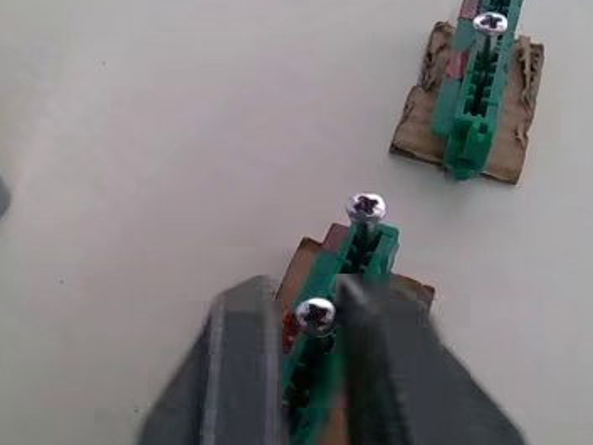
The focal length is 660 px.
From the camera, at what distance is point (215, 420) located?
6.5cm

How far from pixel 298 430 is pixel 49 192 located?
0.257ft

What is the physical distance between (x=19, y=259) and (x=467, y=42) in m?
0.11

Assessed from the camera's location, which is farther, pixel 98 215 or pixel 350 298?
pixel 98 215

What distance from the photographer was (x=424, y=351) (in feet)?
0.25

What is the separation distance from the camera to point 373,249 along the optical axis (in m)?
0.12

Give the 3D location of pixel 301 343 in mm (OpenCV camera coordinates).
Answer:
(1, 20, 106)

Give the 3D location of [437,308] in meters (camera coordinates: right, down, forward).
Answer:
(0.027, 0.017, 0.129)

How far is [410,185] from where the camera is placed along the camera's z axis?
5.65 inches

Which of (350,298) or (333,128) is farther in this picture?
(333,128)

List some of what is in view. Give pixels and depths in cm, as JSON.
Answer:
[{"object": "green terminal block", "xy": [311, 380], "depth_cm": 10.7}]

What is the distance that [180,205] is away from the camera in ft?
0.46

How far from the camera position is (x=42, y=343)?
124 millimetres

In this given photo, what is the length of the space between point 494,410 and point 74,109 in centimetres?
12.1

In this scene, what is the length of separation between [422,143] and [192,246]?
5.4 cm

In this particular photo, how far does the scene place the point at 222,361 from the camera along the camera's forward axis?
7.3 centimetres

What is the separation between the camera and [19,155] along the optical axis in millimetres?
148
